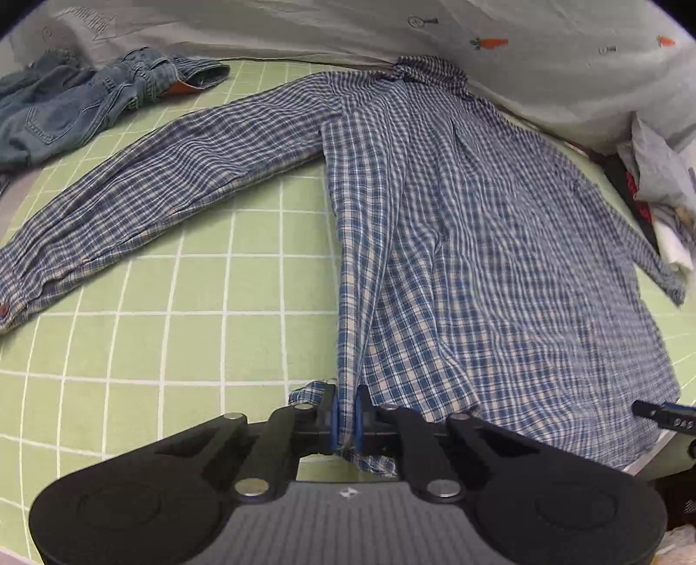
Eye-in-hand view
**Question:** Tell me which of the green gridded mat @ [209, 278] and the spot at pixel [235, 205] sits nearer to the lens.
A. the spot at pixel [235, 205] B. the green gridded mat @ [209, 278]
**Answer:** B.

**Question:** Would you say the spot at pixel [153, 260] is behind the spot at pixel [237, 192], depth-wise, from the camera's view?
A. Yes B. No
**Answer:** B.

**Question:** Which one is more in the foreground, the spot at pixel [395, 60] or the spot at pixel [196, 121]?
A. the spot at pixel [395, 60] B. the spot at pixel [196, 121]
**Answer:** B.

**Question:** Quick one: depth of the spot at pixel [420, 71]?
A. 23.9 cm B. 12.5 cm C. 45.6 cm D. 87.1 cm
**Answer:** C.

**Question:** Give an estimate of the distance between the spot at pixel [235, 205] and the green gridded mat @ [209, 278].
A. 15.8 cm B. 34.0 cm C. 3.4 cm D. 7.3 cm
**Answer:** D.

**Question:** Depth to the spot at pixel [423, 223], please.
A. 54.7 cm B. 13.4 cm C. 110.5 cm D. 27.1 cm
**Answer:** D.

